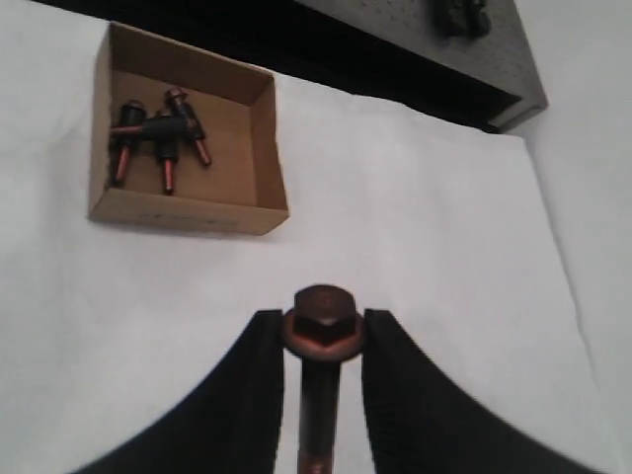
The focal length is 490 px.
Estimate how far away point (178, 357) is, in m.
0.365
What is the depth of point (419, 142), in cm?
64.0
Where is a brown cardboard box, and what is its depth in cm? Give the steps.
Position in the image: (235, 195)
Endpoints: (93, 122), (274, 135)
Size in pixels = sqrt((274 - 93)**2 + (135 - 122)**2) = 181 px
Physical size ~ 15.2 cm
Depth = focal length * physical size / size in pixels = 490 * 15.2 / 181 = 41.1 cm
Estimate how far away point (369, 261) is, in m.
0.515
